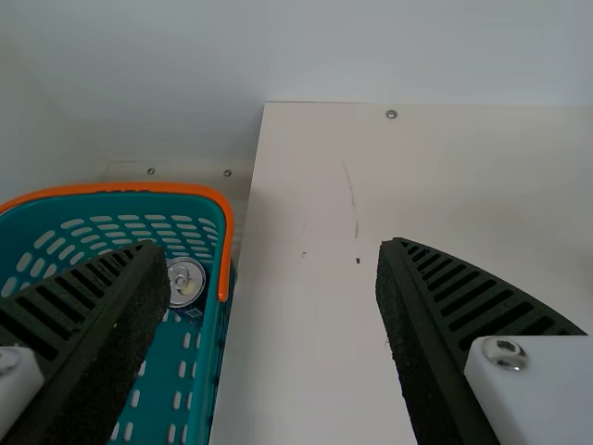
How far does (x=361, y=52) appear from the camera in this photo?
0.41 m

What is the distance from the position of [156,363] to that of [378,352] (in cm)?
30.7

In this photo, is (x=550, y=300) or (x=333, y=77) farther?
(x=333, y=77)

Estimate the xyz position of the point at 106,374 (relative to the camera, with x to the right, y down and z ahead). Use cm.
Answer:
(-4.2, 3.5, 7.9)

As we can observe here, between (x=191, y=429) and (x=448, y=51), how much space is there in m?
0.44

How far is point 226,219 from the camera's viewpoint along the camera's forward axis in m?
0.35

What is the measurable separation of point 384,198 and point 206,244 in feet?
0.75

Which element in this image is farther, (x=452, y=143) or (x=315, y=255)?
(x=452, y=143)

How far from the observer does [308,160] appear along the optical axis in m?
0.44

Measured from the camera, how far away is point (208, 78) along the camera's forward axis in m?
0.46

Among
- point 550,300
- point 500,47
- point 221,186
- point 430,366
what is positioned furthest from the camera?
point 221,186

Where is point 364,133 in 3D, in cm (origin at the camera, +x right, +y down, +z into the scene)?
(8.6, -10.4, 45.6)

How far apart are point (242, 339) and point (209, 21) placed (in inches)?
13.34

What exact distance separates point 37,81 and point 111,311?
0.54 m

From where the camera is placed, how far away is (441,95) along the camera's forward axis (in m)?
0.46

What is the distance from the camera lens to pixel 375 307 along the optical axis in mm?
359

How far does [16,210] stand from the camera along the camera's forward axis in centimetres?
38.1

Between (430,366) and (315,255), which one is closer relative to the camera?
(430,366)

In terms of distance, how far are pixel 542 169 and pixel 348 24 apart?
0.28 m

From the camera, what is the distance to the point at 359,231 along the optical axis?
0.40 metres

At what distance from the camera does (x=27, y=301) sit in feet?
0.28

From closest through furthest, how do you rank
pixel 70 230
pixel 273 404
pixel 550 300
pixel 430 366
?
pixel 430 366 < pixel 273 404 < pixel 550 300 < pixel 70 230

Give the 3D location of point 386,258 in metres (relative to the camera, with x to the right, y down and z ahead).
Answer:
(0.026, 0.012, 0.106)
